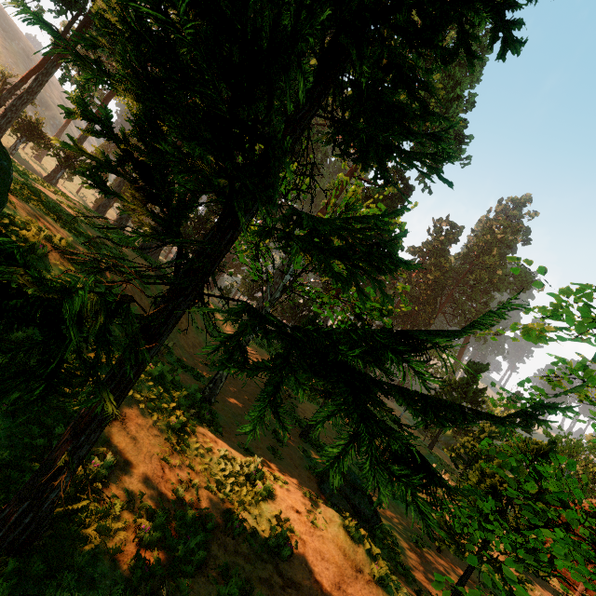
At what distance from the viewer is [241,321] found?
3.28 m

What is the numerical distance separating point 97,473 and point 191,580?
2.65 m

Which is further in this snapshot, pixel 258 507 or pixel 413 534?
pixel 413 534

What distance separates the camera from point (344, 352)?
309cm

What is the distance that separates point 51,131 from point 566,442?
114369 mm

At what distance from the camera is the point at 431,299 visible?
53.5 metres

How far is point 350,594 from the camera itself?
6.84 meters

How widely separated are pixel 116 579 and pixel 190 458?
334 cm

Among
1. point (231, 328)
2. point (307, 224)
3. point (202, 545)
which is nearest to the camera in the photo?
point (307, 224)

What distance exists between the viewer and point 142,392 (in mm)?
8453

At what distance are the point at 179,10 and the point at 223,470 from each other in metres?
9.27

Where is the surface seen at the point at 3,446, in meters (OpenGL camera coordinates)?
(-5.15, -2.59, -5.20)

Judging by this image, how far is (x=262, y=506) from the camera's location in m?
7.89

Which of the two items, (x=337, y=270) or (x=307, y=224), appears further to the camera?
(x=337, y=270)

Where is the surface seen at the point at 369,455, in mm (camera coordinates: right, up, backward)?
(501, -1111, -2098)

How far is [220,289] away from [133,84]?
8.82 ft

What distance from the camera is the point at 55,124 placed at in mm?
77000

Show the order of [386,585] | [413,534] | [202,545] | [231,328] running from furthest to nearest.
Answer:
1. [231,328]
2. [413,534]
3. [386,585]
4. [202,545]

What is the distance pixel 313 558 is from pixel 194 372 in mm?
10270

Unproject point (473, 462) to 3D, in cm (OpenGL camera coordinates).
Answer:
(1288, -1206, -2186)

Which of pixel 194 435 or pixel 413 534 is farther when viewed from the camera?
pixel 413 534

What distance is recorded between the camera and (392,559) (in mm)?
10102

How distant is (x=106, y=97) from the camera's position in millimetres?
36094
